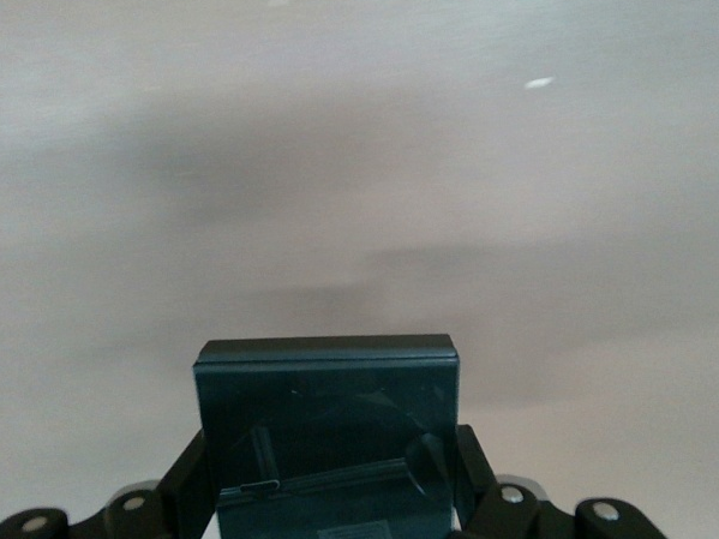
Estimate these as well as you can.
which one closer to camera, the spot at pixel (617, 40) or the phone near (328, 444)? phone near (328, 444)
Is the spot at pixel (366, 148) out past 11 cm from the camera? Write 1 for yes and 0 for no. 1
